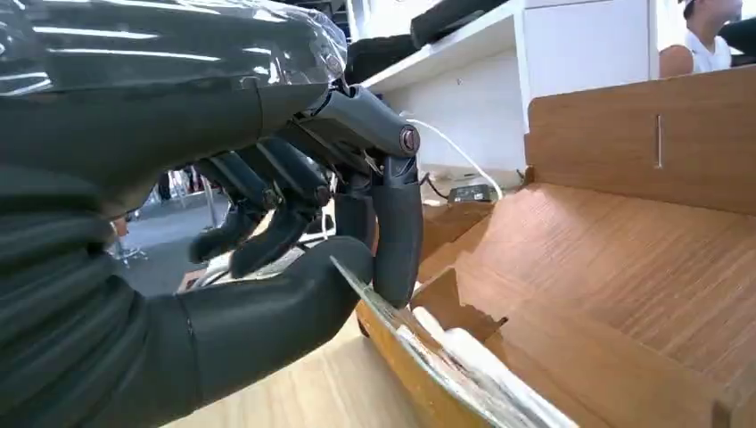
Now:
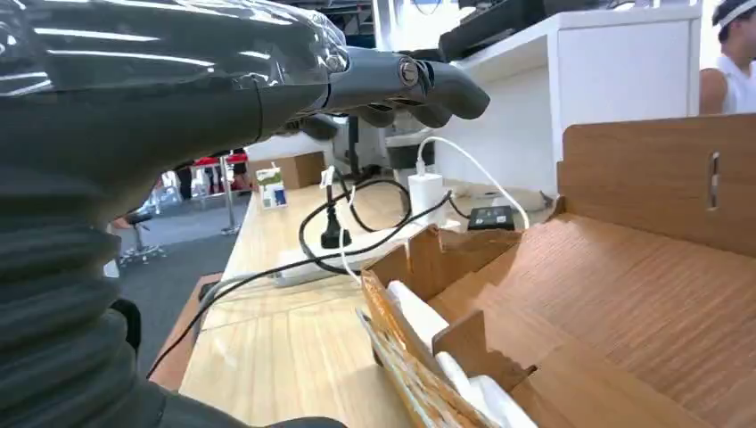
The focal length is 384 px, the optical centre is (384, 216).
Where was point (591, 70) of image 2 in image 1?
[556, 47]
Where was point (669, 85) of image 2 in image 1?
[631, 59]
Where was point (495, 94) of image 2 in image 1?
[466, 77]
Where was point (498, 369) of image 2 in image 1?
[472, 322]
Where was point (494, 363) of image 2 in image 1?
[468, 317]
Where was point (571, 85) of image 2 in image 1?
[538, 62]
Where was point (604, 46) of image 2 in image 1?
[568, 23]
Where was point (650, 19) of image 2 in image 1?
out of view
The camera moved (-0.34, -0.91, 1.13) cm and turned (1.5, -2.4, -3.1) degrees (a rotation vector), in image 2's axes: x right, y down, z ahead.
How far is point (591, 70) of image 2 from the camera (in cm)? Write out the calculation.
Match in image 1: (556, 47)
Lens distortion: small
Corrected for the turn = (556, 47) rotated by (-1.5, 2.4, 3.1) degrees = (582, 66)
Disparity in x = 582 - 591 = -9 px, too small to triangulate
Depth: about 42.5 cm
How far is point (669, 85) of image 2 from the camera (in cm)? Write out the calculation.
Match in image 1: (631, 59)
Lens distortion: small
Corrected for the turn = (631, 59) rotated by (-1.5, 2.4, 3.1) degrees = (660, 80)
Disparity in x = 660 - 669 = -9 px, too small to triangulate
Depth: about 45.1 cm
